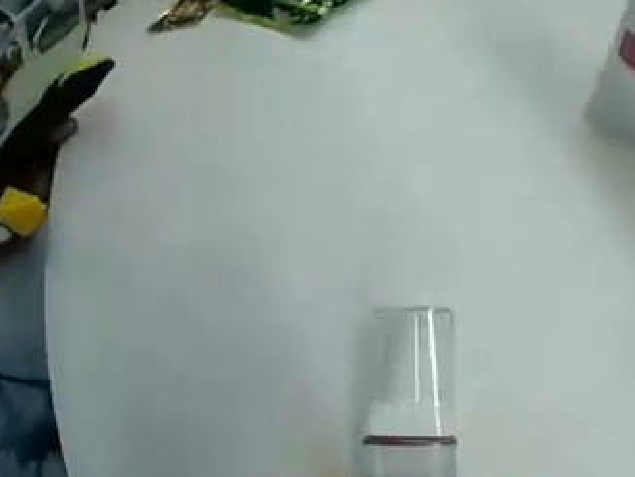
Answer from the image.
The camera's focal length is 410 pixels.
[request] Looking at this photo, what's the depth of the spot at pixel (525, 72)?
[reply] 7.4 inches
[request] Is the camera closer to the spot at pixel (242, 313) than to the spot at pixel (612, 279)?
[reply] no
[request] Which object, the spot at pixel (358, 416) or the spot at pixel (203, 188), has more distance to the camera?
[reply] the spot at pixel (203, 188)
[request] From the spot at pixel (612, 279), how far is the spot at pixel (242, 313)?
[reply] 6.1 inches
